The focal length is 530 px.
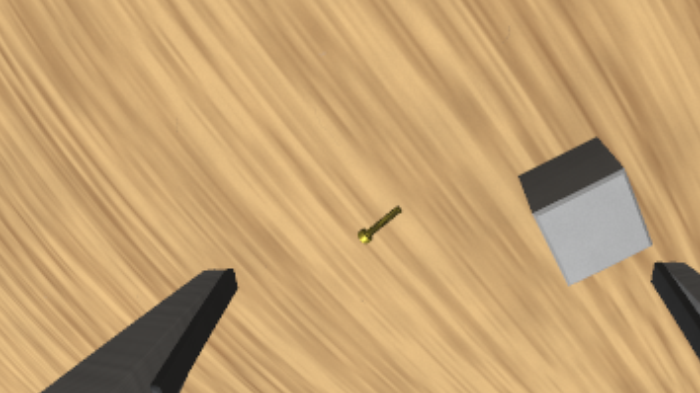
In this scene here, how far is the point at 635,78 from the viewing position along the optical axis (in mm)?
162

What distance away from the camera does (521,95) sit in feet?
0.561

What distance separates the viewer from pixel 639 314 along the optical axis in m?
0.204

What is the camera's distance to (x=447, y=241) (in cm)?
19.9

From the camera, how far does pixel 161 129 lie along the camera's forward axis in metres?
0.196

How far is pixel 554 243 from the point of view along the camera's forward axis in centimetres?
15.8

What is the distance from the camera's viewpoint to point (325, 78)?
179 millimetres

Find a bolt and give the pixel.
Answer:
[378, 226]

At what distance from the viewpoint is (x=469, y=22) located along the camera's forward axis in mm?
163

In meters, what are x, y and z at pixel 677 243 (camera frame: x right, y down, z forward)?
(0.132, 0.022, 0.187)

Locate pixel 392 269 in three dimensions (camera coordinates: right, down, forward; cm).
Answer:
(1.6, 2.9, 20.8)

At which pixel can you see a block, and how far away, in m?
[586, 210], 0.152 m
